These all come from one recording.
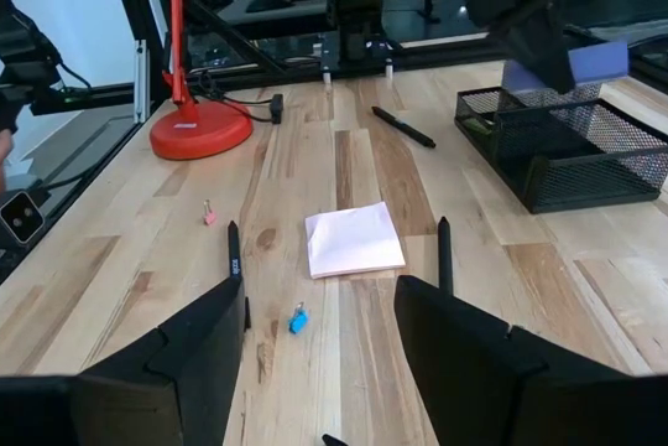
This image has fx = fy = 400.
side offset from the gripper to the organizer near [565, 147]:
right 28.4 cm
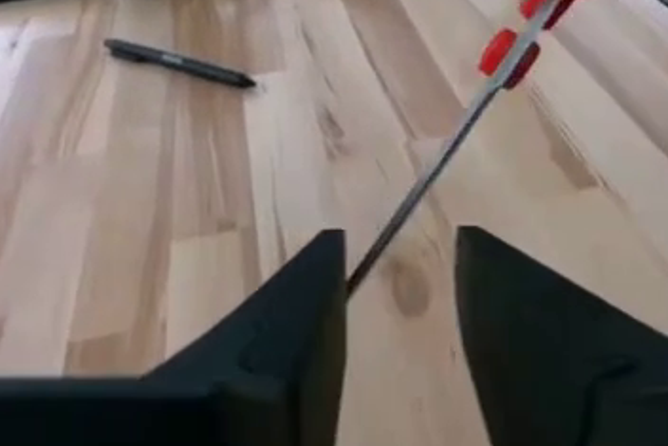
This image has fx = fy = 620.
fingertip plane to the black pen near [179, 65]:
34.0 cm
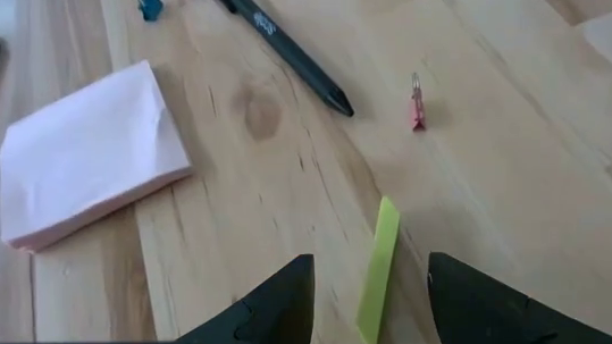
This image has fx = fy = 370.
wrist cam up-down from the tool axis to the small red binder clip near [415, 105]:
up 4.2 cm
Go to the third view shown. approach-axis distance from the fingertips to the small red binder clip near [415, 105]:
7.3 cm
